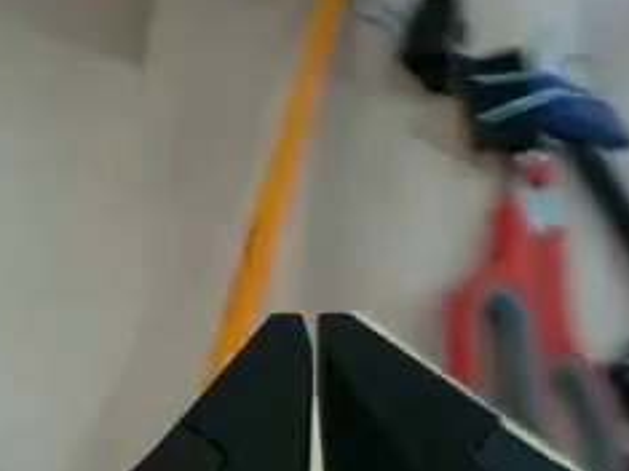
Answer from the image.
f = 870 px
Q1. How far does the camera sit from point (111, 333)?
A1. 0.187 m.

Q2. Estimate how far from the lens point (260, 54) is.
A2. 0.240 m.

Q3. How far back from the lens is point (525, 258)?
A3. 0.265 m.

